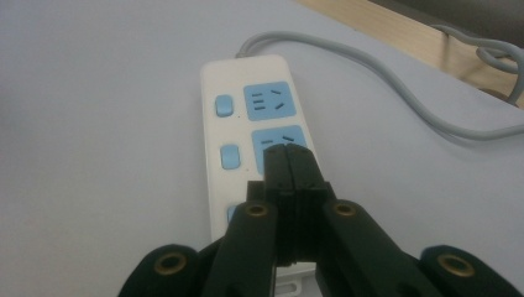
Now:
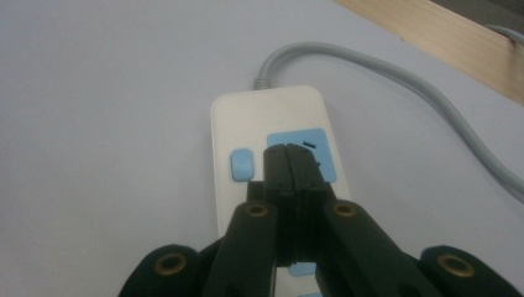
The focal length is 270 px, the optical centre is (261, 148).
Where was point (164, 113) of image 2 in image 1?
[164, 83]
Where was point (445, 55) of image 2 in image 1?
[392, 43]
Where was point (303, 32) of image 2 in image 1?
[276, 26]
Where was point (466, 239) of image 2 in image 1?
[402, 165]
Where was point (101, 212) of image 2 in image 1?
[113, 152]
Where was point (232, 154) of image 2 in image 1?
[217, 99]
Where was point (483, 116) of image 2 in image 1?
[418, 82]
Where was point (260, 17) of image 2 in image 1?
[241, 15]
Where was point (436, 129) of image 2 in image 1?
[381, 91]
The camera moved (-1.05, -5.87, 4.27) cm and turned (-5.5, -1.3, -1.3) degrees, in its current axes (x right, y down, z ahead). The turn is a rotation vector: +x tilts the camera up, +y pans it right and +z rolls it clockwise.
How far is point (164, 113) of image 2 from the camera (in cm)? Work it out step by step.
In image 1: (164, 83)
Lens distortion: small
With the camera's turn undone = (164, 83) rotated by (5.5, 1.3, 1.3) degrees = (170, 53)
Parallax in y = 53 − 113 = -60 px
Pixels from centre = 53 − 148 = -95 px
Depth = (focal length × move down − pixels from centre × move ahead) / parallax = (270 × (-5.87) − (-95) × 4.27) / (-60) = (-1584.9 − (-405.65)) / (-60) = -1179.25 / (-60) = 19.7 cm
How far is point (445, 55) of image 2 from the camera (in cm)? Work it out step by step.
In image 1: (392, 43)
Lens distortion: small
With the camera's turn undone = (392, 43) rotated by (5.5, 1.3, 1.3) degrees = (408, 14)
Parallax in y = 14 − 55 = -41 px
Pixels from centre = 14 − 148 = -134 px
Depth = (focal length × move down − pixels from centre × move ahead) / parallax = (270 × (-5.87) − (-134) × 4.27) / (-41) = (-1584.9 − (-572.18)) / (-41) = -1012.72 / (-41) = 24.7 cm
